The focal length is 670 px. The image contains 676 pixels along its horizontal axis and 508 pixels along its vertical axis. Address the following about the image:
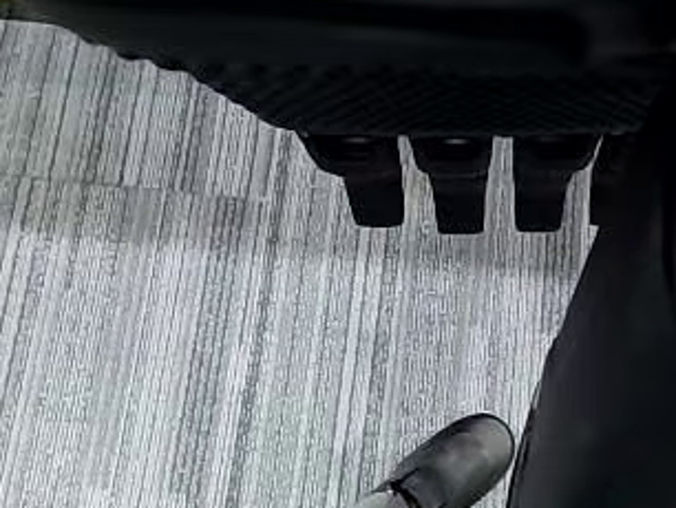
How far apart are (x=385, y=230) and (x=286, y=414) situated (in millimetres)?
190

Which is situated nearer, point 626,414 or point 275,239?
point 626,414

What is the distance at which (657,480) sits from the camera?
5.4 cm

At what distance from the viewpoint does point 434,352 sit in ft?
1.964

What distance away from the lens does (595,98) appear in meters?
0.064

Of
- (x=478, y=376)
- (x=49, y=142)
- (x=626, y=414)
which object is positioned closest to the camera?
(x=626, y=414)

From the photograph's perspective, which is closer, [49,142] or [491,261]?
[491,261]

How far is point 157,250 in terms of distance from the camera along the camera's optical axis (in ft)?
2.211

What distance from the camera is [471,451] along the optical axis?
542 millimetres

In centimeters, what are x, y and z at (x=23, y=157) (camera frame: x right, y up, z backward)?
(-27.9, 8.3, -72.3)

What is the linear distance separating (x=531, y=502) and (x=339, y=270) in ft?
1.856

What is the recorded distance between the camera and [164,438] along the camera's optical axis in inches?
24.31

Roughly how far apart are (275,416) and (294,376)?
38 millimetres

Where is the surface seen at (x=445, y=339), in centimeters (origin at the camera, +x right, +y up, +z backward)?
(9.5, -7.6, -60.1)

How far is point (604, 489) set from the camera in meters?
0.060

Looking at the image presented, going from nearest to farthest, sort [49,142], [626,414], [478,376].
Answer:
[626,414]
[478,376]
[49,142]

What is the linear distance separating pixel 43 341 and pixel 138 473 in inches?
5.81

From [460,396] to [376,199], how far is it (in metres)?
0.465

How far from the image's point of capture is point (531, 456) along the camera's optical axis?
0.243ft

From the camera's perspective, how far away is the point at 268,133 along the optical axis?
0.692 m

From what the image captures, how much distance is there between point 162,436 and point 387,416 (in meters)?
0.193

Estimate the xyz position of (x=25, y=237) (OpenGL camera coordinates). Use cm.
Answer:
(-27.2, 1.0, -69.8)

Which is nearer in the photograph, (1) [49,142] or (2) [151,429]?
(2) [151,429]
